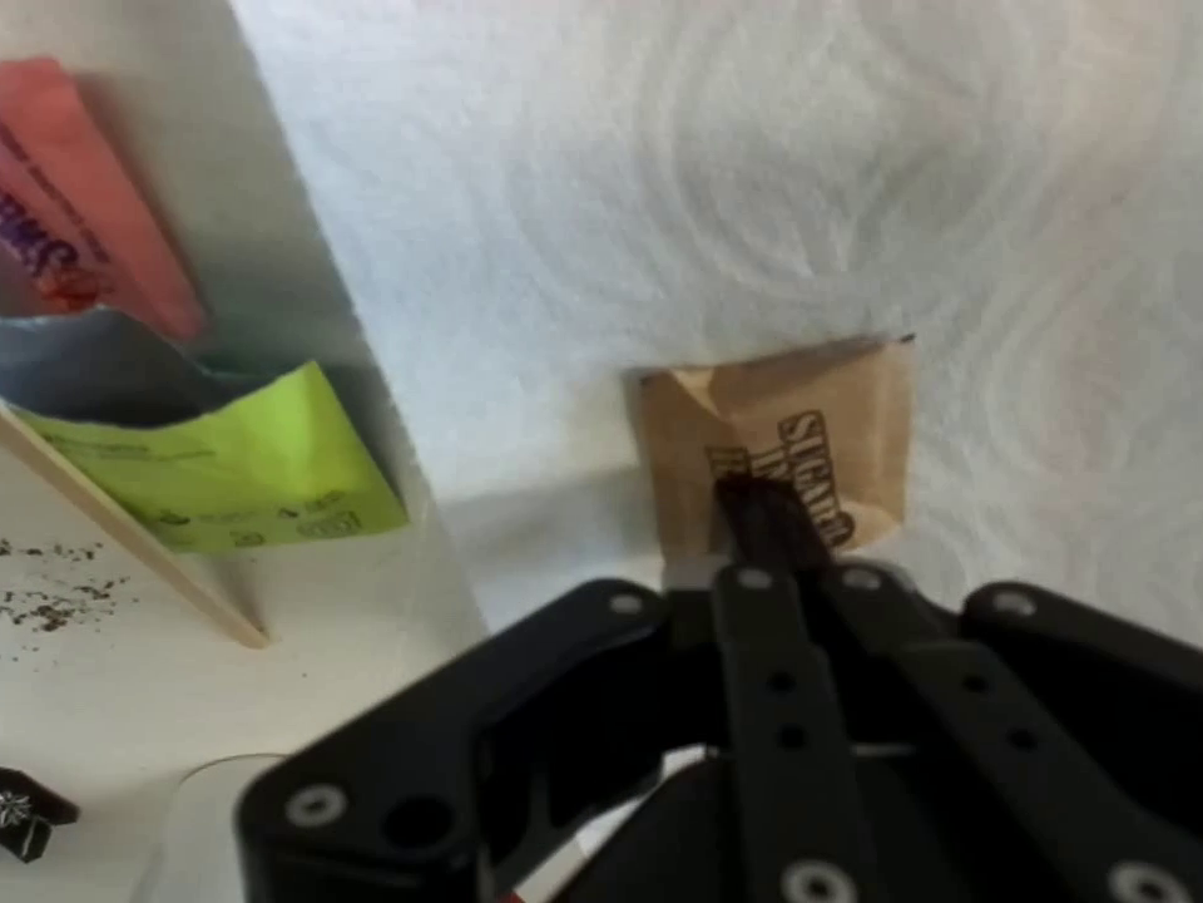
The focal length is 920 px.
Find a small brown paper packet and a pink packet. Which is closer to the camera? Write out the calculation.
Small brown paper packet: pixel (796, 418), depth ~ 15.7 cm
Pink packet: pixel (21, 148), depth ~ 13.1 cm
Depths: 13.1 < 15.7
Answer: pink packet
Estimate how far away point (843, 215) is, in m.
0.144
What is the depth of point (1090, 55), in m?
0.131
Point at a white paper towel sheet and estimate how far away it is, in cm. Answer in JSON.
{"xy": [1053, 183], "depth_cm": 14.1}
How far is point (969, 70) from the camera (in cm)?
13.2
